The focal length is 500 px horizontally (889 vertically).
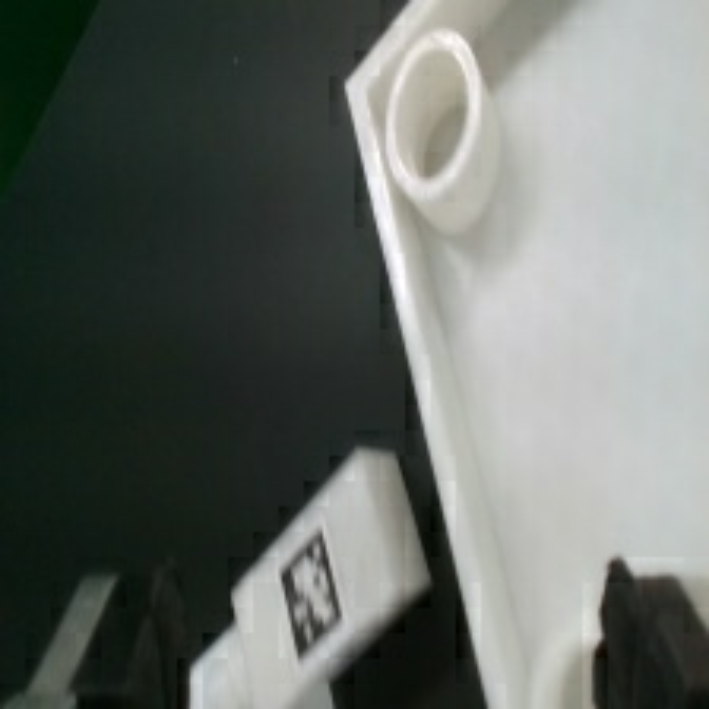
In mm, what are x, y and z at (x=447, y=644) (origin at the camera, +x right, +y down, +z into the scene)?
(31, 59, 178)

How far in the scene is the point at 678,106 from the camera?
0.15m

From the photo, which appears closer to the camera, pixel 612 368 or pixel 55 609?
pixel 612 368

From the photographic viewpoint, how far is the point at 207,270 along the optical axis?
0.26 meters

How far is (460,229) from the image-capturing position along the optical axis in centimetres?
18.1

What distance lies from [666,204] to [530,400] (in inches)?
2.04

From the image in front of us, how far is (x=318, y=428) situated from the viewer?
21.2 centimetres

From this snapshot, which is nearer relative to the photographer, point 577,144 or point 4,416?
point 577,144

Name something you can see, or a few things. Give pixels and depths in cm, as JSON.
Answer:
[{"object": "tagged leg", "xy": [318, 602], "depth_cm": 17.1}, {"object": "round corner socket", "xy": [438, 128], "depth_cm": 18.9}]

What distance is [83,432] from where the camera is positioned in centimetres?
29.7

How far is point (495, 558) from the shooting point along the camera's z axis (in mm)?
164

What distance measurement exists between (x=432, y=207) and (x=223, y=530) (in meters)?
0.14

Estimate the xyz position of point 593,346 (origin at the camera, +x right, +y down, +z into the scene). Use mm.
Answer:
(74, 0, 159)

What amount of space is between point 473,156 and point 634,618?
10.2 cm

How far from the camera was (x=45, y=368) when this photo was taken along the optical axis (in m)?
0.32

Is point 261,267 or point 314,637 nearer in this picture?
point 314,637

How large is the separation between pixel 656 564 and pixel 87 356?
0.973 feet

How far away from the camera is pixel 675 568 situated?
14.4 cm
